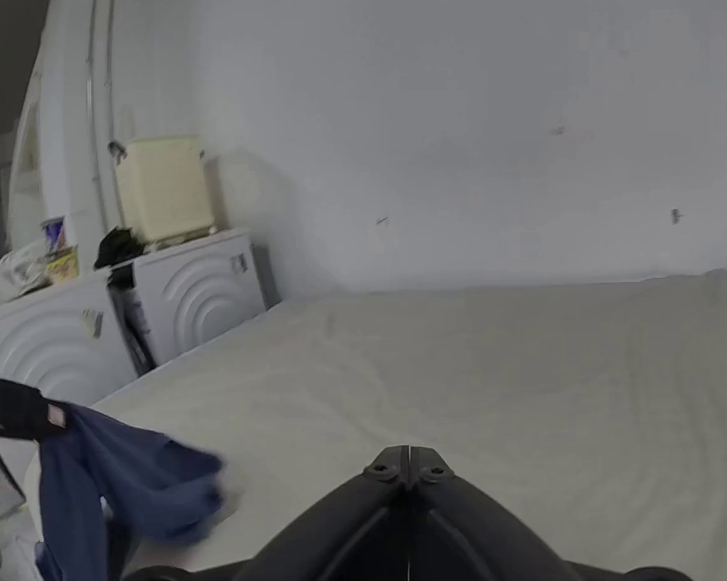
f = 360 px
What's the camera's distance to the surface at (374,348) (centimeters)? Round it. 78
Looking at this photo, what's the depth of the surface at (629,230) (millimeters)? 843
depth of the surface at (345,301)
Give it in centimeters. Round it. 122
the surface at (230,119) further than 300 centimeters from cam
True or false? False.
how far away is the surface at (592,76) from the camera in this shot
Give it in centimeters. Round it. 77
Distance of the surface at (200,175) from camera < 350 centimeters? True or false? True.
